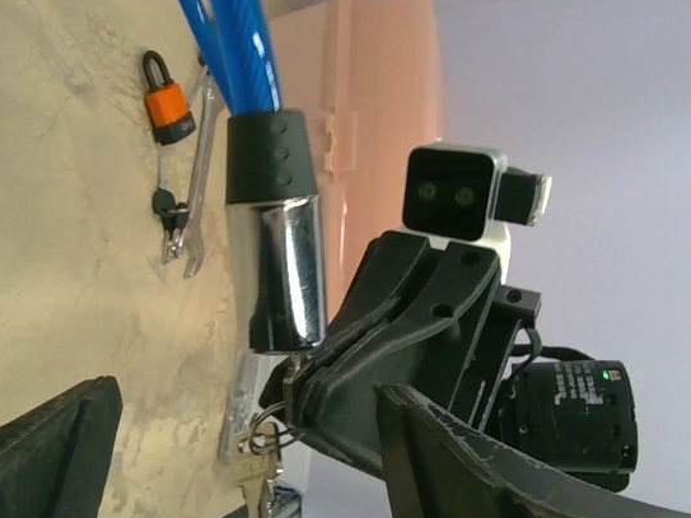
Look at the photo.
Prompt: After the wrist spins the camera 360 degrees about its viewing axis, where does the orange padlock appear, left or right?
(A) left
(B) right
Response: A

Prompt: Which half of the photo could you skip when looking for the orange padlock, left or right?
(A) right
(B) left
Response: A

